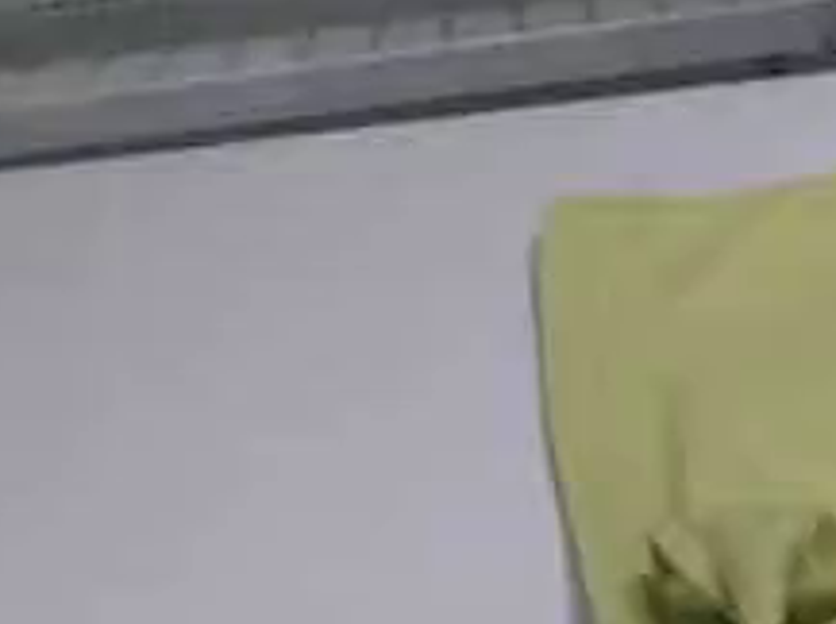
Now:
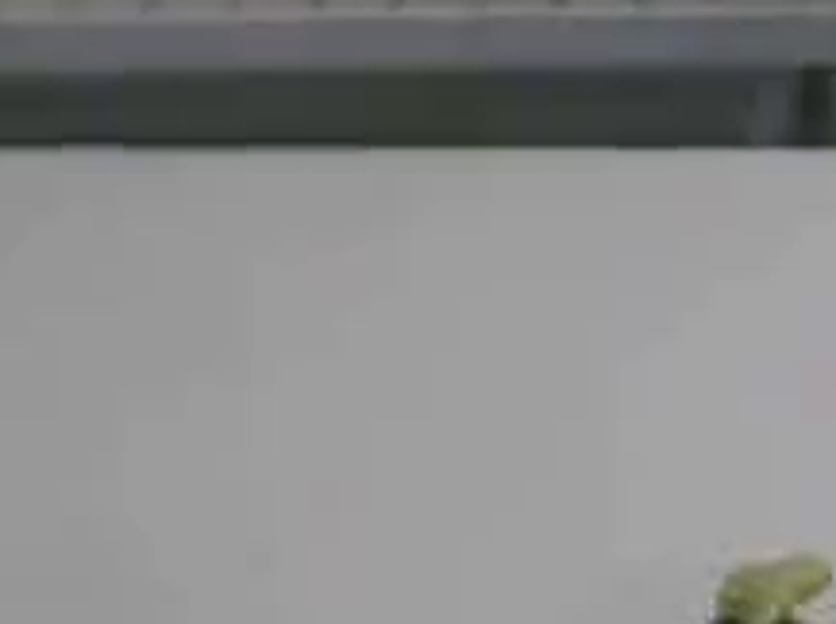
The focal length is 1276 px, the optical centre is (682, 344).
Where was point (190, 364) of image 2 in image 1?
[195, 287]
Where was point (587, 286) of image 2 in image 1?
[525, 199]
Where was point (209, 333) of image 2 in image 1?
[210, 266]
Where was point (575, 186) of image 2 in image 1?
[517, 135]
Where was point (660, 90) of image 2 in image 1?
hidden
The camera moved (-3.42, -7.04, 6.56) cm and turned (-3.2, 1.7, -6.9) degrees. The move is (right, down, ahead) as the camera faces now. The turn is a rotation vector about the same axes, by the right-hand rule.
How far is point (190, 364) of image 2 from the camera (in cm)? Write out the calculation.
Same point in image 1: (195, 287)
Lens distortion: small
Corrected for the turn = (195, 287) rotated by (3.2, -1.7, 6.9) degrees = (163, 153)
Disparity in y = 153 - 364 = -211 px
Pixels from centre = 153 - 344 = -191 px
Depth = (focal length × move down - pixels from centre × move ahead) / disparity = (1276 × (-7.04) - (-191) × 6.56) / (-211) = (-8983.04 - (-1252.96)) / (-211) = -7730.08 / (-211) = 36.6 cm
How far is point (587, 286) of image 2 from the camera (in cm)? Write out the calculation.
Same point in image 1: (525, 199)
Lens distortion: small
Corrected for the turn = (525, 199) rotated by (3.2, -1.7, 6.9) degrees = (508, 105)
Disparity in y = 105 - 286 = -181 px
Pixels from centre = 105 - 344 = -239 px
Depth = (focal length × move down - pixels from centre × move ahead) / disparity = (1276 × (-7.04) - (-239) × 6.56) / (-181) = (-8983.04 - (-1567.84)) / (-181) = -7415.2 / (-181) = 41.0 cm
